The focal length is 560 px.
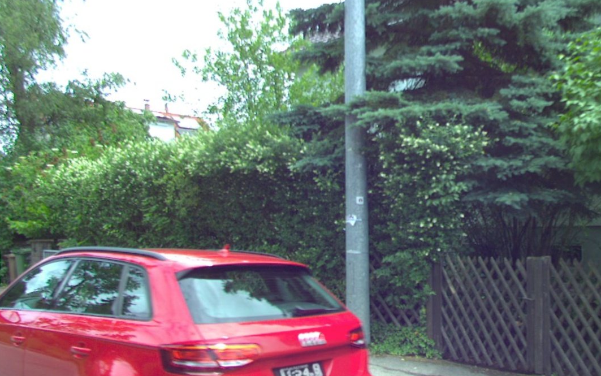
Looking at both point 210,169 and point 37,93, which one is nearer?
point 210,169

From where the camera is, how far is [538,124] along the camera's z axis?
6.53 m

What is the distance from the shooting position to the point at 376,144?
279 inches

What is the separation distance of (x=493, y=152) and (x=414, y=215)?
3.91 ft

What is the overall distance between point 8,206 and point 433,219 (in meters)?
14.2

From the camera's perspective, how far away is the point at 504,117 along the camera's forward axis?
6.68 meters

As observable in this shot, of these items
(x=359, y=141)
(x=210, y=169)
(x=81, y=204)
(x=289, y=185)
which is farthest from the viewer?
(x=81, y=204)

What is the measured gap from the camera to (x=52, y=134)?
18.7 metres

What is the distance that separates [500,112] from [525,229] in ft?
13.4

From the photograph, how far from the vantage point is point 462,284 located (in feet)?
21.7

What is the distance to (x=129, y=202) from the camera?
11551 millimetres

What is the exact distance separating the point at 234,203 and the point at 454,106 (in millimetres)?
4158

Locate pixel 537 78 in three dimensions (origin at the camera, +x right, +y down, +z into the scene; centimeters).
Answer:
(289, -130, 673)

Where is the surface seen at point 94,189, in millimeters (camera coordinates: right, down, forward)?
(-4313, 52, 12309)

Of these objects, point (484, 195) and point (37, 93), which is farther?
point (37, 93)

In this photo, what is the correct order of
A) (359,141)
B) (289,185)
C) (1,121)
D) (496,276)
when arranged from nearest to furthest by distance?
(496,276) < (359,141) < (289,185) < (1,121)

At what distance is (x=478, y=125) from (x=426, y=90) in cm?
91

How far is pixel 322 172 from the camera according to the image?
307 inches

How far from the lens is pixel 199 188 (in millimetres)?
9818

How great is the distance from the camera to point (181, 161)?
999 centimetres

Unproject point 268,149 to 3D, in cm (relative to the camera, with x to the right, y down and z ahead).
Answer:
(-43, -52, 799)

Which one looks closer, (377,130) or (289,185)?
(377,130)

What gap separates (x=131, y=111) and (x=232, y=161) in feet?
53.0
